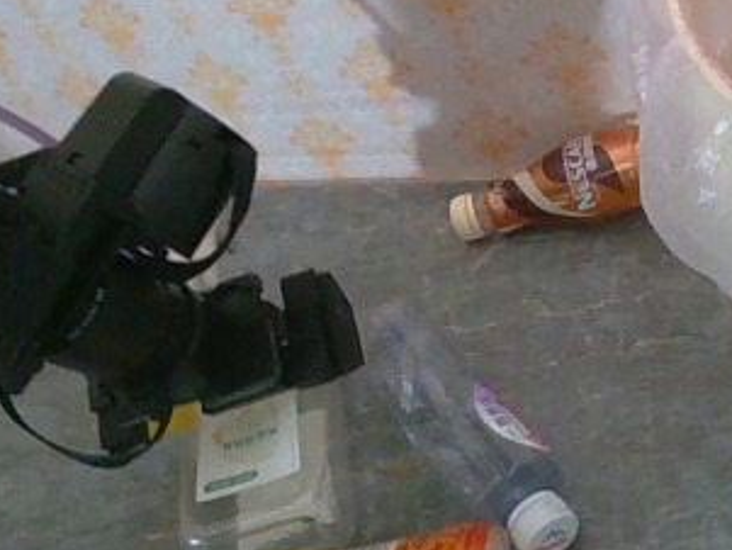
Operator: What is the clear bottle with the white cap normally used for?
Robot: It is normally used to hold water or another drink.
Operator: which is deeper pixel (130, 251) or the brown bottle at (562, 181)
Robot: The brown bottle at (562, 181) is farther.
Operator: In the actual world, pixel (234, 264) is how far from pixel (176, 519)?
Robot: Just about 22.2 cm.
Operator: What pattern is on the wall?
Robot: Orange flower-like motifs on white
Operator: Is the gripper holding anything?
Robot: No, the black gripper doesn't appear to be holding anything.
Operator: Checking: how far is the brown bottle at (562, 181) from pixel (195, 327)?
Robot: I'd say 27.5 cm.
